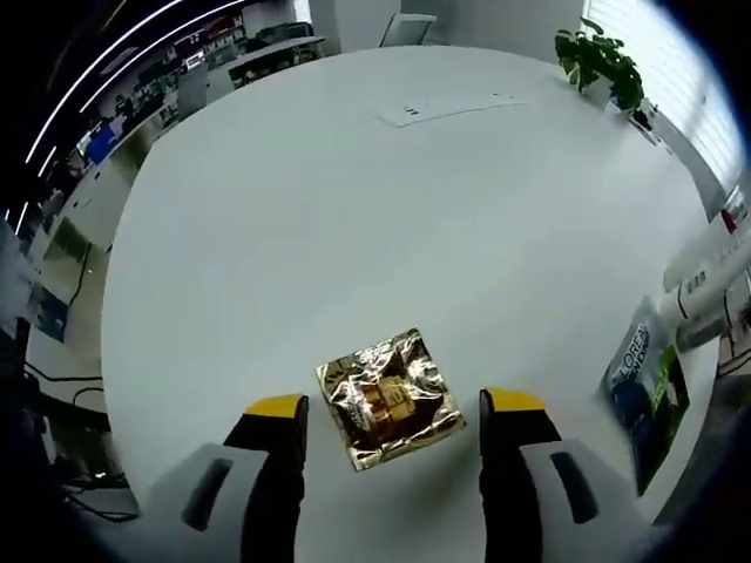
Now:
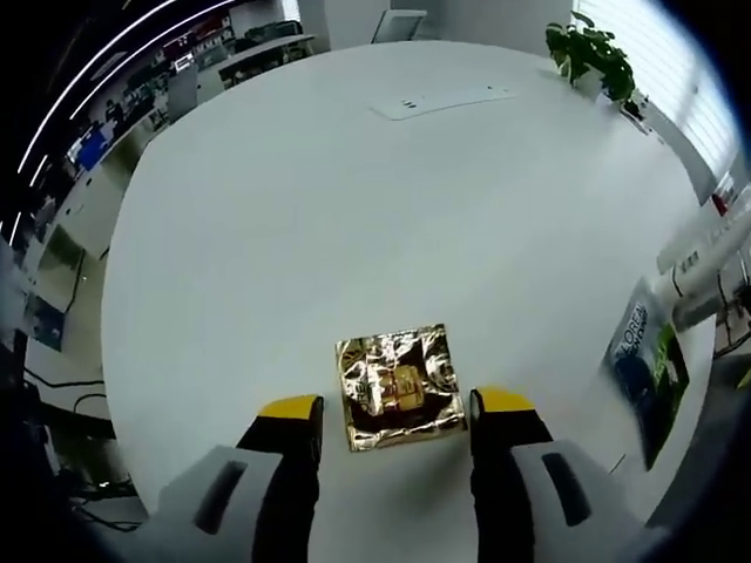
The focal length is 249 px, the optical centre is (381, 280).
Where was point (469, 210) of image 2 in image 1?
[469, 220]
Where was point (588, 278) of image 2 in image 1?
[589, 293]
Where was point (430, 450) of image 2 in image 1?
[414, 463]
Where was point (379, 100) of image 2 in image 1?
[385, 105]
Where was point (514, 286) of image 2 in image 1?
[511, 300]
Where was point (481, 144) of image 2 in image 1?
[485, 152]
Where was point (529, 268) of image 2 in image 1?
[528, 281]
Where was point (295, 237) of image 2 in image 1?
[292, 243]
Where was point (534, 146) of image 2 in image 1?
[540, 154]
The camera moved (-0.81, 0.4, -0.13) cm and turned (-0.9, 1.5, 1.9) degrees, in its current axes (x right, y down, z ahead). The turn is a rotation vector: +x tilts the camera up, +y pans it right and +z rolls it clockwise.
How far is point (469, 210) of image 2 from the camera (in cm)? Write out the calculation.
In image 1: (469, 220)
Lens distortion: too large to triangulate
Depth by eye ≈ 18.1 cm
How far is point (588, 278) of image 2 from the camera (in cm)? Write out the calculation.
In image 1: (589, 293)
Lens distortion: too large to triangulate
Depth by eye ≈ 14.9 cm
